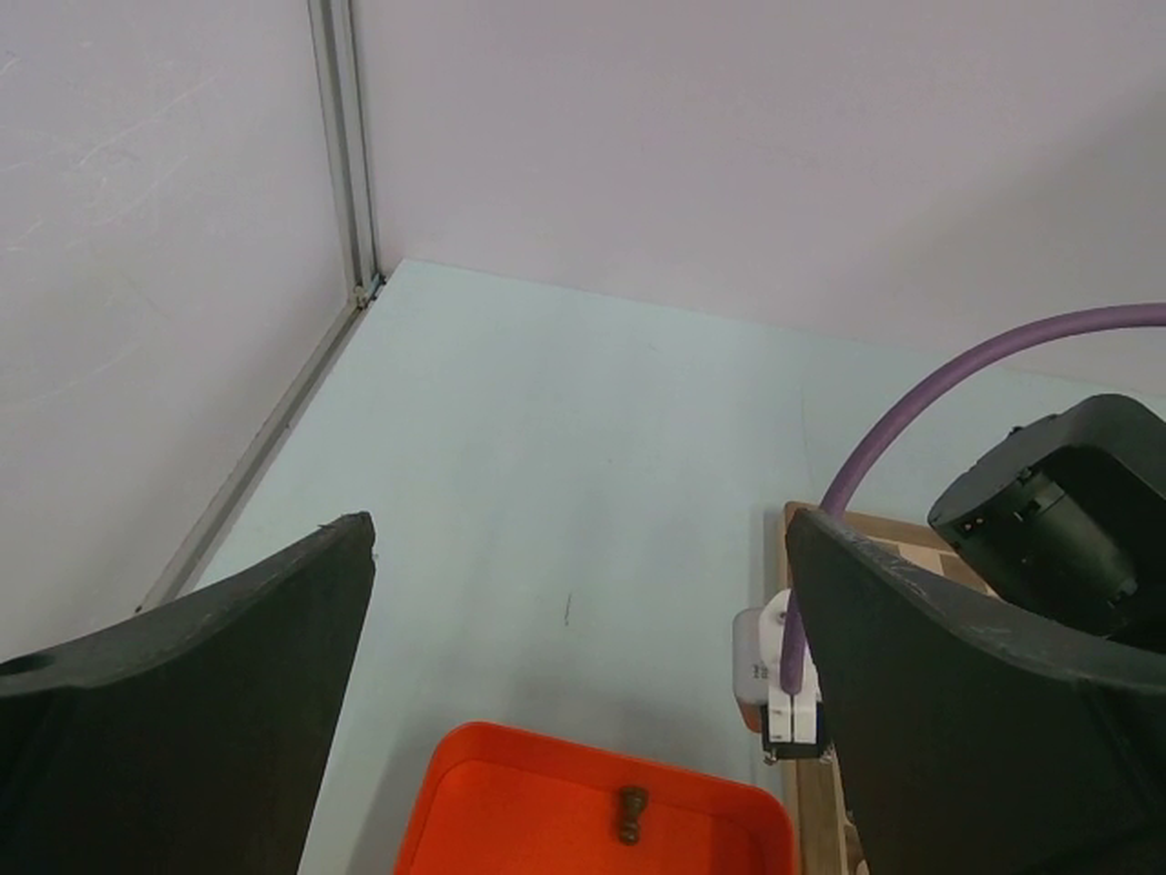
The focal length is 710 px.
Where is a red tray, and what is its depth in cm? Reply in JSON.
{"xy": [516, 802], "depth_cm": 38.9}
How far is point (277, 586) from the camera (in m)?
0.107
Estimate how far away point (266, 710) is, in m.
0.100
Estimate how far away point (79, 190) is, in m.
0.382
